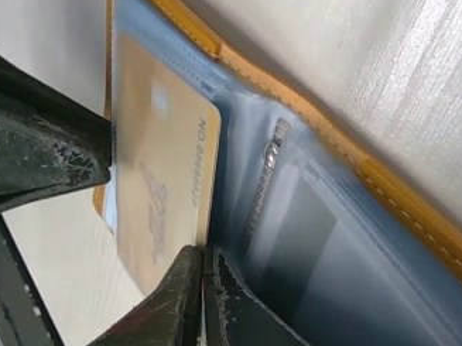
Left or right of the claw is the card holder seen at (334,240)?

right

whats the distance to the gold card from the gripper fingers
Measure in cm. Number only.

3.6

How far off is the card holder seen at (334,240) from whoever took this picture? Measure in cm. Number only.

10.6

